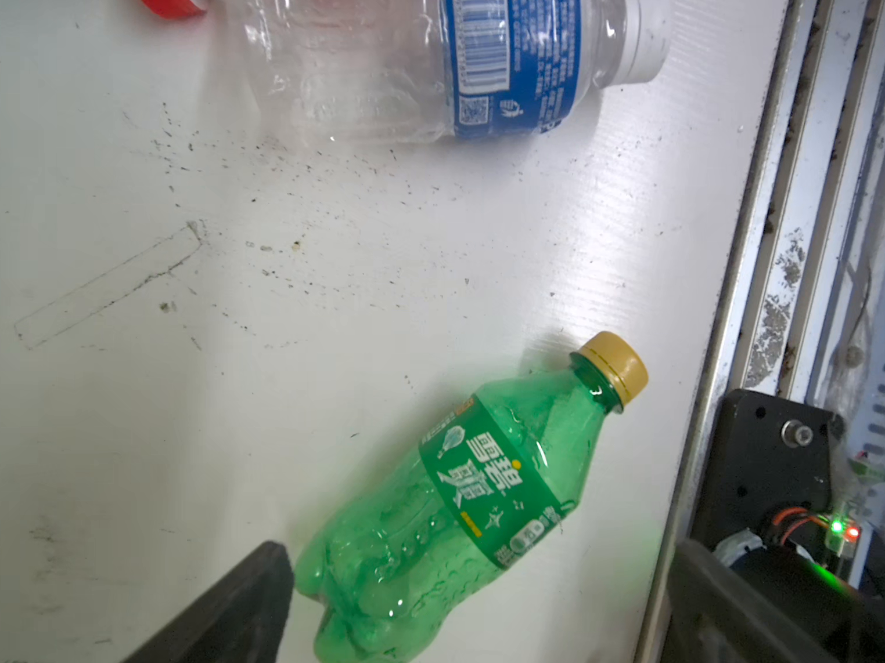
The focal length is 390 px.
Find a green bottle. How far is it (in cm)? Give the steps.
Pixel: (486, 486)
Edges: (314, 642), (631, 348)
Size in pixels = √((631 - 314)² + (642 - 348)²) = 432 px
True size ≈ 16.2 cm
Distance from the camera = focal length · true size / size in pixels = 390 · 16.2 / 432 = 14.6 cm
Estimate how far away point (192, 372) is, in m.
0.18
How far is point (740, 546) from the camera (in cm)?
19.2
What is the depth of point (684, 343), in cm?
20.7
